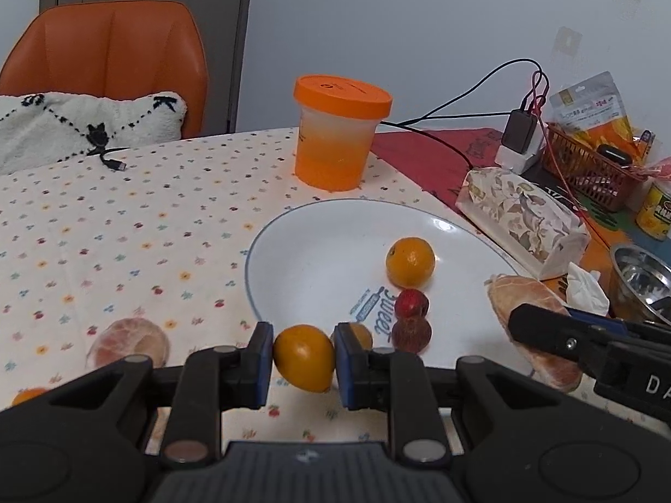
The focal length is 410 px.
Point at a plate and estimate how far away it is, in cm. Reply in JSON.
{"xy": [317, 264], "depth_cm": 30.9}
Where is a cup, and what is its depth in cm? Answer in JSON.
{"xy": [342, 111], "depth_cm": 38.0}
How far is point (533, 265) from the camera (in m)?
0.35
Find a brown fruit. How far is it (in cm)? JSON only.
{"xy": [411, 333], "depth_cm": 24.5}
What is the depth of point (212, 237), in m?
0.33
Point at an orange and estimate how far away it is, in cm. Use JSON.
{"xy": [302, 348], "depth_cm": 13.5}
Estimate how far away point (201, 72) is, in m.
0.75
